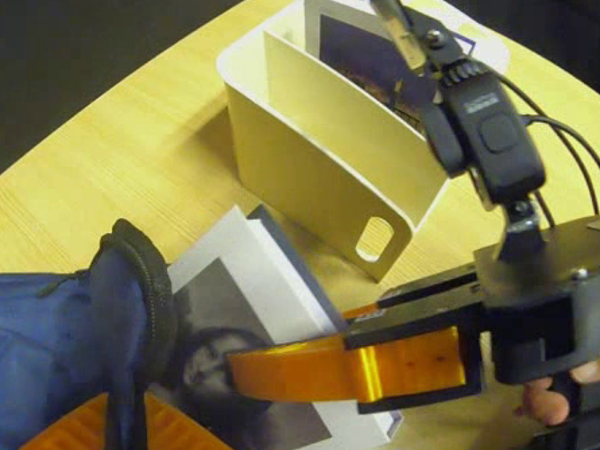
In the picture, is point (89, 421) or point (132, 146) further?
point (132, 146)

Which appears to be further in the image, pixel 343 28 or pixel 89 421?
pixel 343 28

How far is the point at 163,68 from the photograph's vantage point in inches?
24.55

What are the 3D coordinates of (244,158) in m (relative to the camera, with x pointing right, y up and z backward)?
(-0.060, 0.084, -0.476)

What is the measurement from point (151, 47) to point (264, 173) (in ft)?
1.10

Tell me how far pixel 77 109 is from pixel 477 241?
1.962 ft

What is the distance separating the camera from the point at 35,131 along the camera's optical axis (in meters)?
0.51

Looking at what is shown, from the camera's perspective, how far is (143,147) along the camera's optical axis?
54.5 cm

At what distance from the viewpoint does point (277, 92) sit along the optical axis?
47.1 centimetres

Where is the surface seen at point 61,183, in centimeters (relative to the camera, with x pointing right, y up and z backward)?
(-31.3, 6.5, -50.5)

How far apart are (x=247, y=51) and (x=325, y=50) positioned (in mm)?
84

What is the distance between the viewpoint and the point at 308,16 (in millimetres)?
390

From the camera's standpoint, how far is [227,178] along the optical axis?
0.54 metres

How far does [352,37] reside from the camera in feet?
1.27

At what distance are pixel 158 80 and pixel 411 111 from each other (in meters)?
0.40

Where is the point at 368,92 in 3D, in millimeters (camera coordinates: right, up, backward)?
(82, 151, -434)

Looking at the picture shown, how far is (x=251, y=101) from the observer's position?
14.74 inches

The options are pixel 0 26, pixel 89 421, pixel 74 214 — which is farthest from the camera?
pixel 74 214

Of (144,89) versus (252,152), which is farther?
(144,89)

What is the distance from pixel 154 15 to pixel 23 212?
383 millimetres

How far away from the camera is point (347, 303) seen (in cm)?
46.8

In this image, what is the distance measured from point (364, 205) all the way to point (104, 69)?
0.43 m

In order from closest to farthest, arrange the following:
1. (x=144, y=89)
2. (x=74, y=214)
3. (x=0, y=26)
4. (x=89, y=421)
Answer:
(x=89, y=421) < (x=0, y=26) < (x=74, y=214) < (x=144, y=89)
